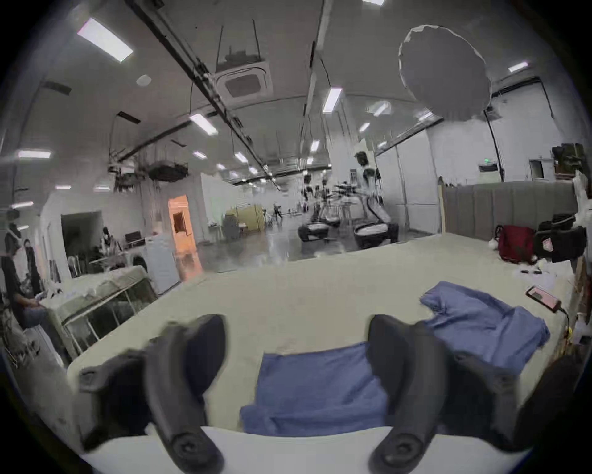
closest between the surface at (403, 111) and the surface at (255, 380) ... The surface at (255, 380).
direct distance the surface at (403, 111)–the surface at (335, 232) ... 6909 mm.
the surface at (340, 336) distance from lens ... 391 mm.
which nearer the surface at (370, 271) vs the surface at (334, 172) ... The surface at (370, 271).
closer: the surface at (335, 232) or the surface at (306, 355) ... The surface at (306, 355).
direct distance the surface at (340, 336)–the surface at (370, 271) ... 441 mm.
